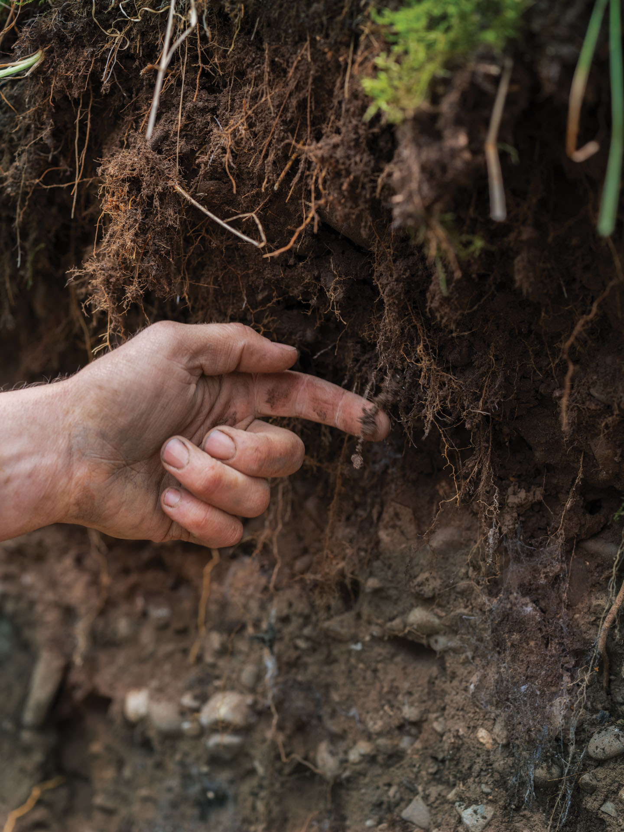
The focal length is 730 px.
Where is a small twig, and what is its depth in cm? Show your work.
Position in the image: (493, 149)
Opposite edges: (493, 219), (507, 57)
Size in the image = sqrt((507 - 493)**2 + (219 - 57)**2) = 163 px
Real size ~ 8.0 cm
Depth = focal length * real size / size in the image = 730 * 8.0 / 163 = 35.8 cm
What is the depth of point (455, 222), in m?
0.41
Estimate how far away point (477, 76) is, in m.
0.36
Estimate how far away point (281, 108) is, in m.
0.46
